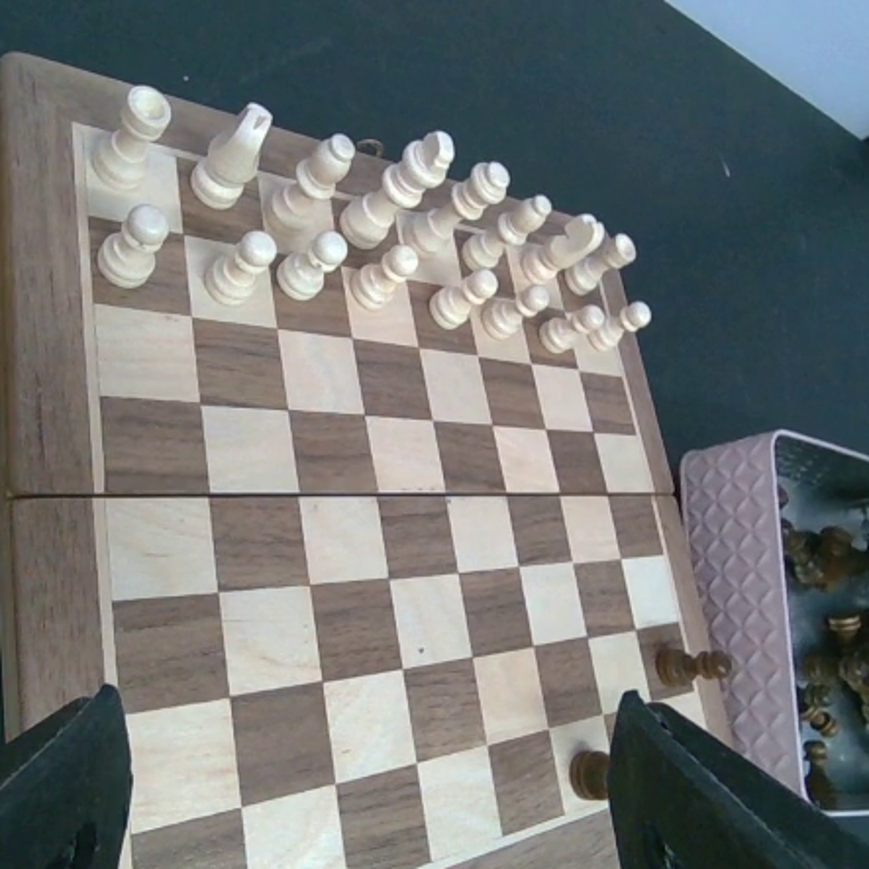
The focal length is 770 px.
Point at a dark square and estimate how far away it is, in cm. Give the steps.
Location: (279, 724)
Endpoints: (275, 691), (289, 794)
Span in pixels = √((289 - 275)² + (794 - 691)²) = 104 px
True span ≈ 2.9 cm
Depth = focal length · true span / span in pixels = 770 · 2.9 / 104 = 21.5 cm
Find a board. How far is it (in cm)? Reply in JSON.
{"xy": [367, 554], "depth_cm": 25.5}
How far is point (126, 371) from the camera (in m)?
0.226
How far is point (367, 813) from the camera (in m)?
0.230
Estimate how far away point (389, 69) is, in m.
0.372
